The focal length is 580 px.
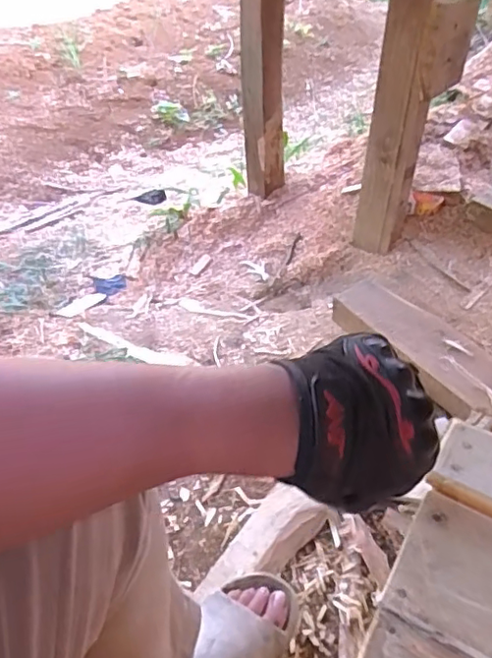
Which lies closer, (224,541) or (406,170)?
(224,541)

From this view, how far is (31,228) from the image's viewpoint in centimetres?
207.4

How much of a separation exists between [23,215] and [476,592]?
2.124 meters

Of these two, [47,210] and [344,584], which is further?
[47,210]

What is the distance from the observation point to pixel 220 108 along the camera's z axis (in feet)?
8.845

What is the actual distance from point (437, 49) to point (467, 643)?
96.0cm

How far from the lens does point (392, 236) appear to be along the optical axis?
1.332 meters

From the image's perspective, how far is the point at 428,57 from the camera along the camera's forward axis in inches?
40.07

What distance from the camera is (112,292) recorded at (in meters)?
1.683

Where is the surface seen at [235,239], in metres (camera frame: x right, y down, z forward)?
(-0.029, -0.250, 1.626)

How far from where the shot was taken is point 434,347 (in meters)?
1.005

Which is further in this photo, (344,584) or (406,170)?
(406,170)

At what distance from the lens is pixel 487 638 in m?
0.364

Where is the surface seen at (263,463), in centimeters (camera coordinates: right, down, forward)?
(0.9, 6.8, 29.6)

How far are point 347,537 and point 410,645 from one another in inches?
19.71

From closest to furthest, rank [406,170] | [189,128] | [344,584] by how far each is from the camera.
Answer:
[344,584]
[406,170]
[189,128]

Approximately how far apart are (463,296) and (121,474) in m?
1.054

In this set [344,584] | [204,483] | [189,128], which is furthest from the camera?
[189,128]

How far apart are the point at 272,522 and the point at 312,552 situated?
7.0 centimetres

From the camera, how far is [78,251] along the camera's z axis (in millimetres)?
1857

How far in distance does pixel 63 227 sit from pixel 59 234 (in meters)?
0.071

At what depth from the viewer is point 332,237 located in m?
1.464

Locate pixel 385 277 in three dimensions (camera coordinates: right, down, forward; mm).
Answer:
(318, -117, 1308)
